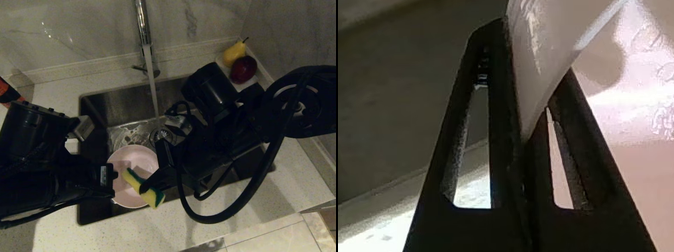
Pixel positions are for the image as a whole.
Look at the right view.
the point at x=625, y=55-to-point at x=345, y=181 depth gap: 0.080 m
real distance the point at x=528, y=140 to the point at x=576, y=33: 0.021 m
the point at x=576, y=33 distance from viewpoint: 0.086 m
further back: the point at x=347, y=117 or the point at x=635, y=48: The point at x=347, y=117
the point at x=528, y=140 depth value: 0.096 m
